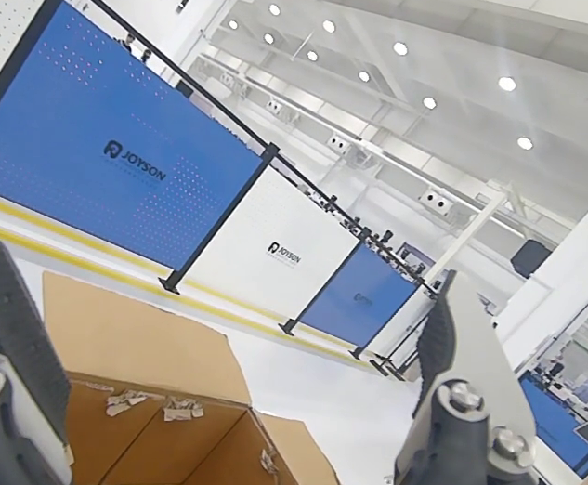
The spot at (x=394, y=117) vs the spot at (x=76, y=110): how much deeper into the scene is the first? Reply in plain English. -> Compared with the spot at (x=76, y=110), the spot at (x=394, y=117) is farther from the lens by 853 cm.
Give the 3D distance separating the spot at (x=586, y=70) and the spot at (x=433, y=170). Reply in plain English. -> The 3D distance between the spot at (x=586, y=70) and the spot at (x=433, y=170) comes to 310 cm.
Give me the depth of the spot at (x=412, y=185). Reply in plain English. -> The picture puts the spot at (x=412, y=185) at a depth of 986 cm.
What's the z-distance of the spot at (x=586, y=70) from the camera? Reply in plain English. -> The camera sees the spot at (x=586, y=70) at a depth of 777 cm.
How much larger is the depth of the spot at (x=433, y=170) than that of the spot at (x=341, y=224)? Reply in plain English. -> Subtracting the depth of the spot at (x=341, y=224) from that of the spot at (x=433, y=170) gives 620 cm.
how far between the spot at (x=76, y=110) and the spot at (x=341, y=224)
Reply in plain English. -> The distance of the spot at (x=76, y=110) from the spot at (x=341, y=224) is about 226 cm.
What distance separates the spot at (x=371, y=145) from the camera? Reply in plain English. -> The estimated depth of the spot at (x=371, y=145) from the camera is 1009 cm.
